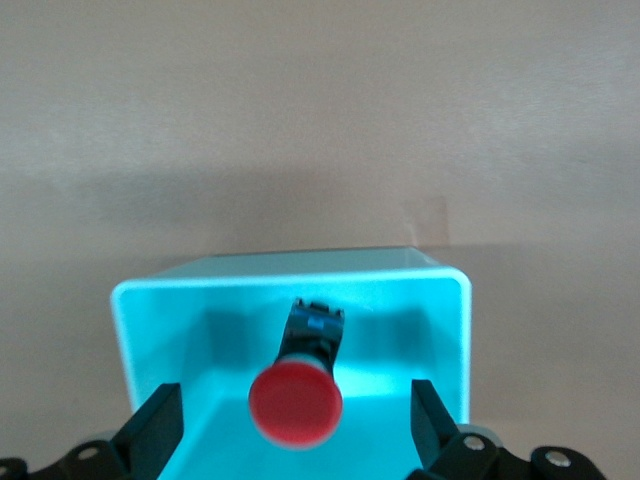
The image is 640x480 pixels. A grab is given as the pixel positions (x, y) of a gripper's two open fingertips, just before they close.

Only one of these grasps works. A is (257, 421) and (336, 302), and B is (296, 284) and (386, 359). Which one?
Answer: A

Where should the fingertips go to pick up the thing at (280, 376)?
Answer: [[240, 352], [366, 382]]

